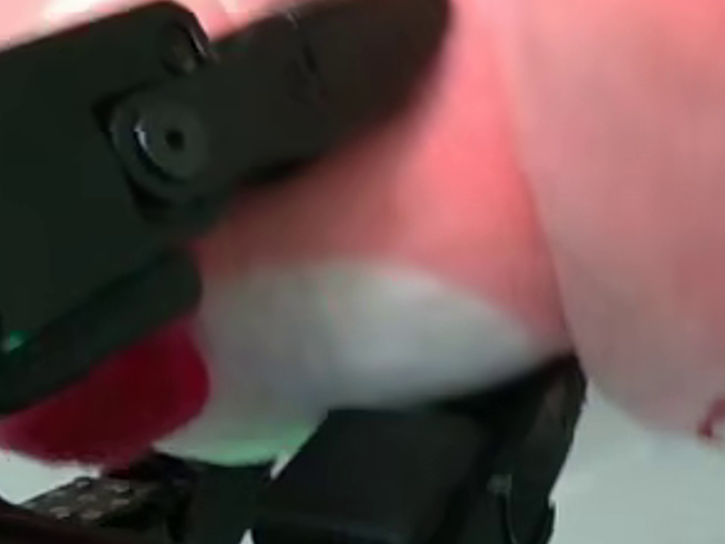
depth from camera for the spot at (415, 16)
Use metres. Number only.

0.109

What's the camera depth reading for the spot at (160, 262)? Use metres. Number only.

0.091

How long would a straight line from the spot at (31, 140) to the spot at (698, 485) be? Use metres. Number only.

0.330

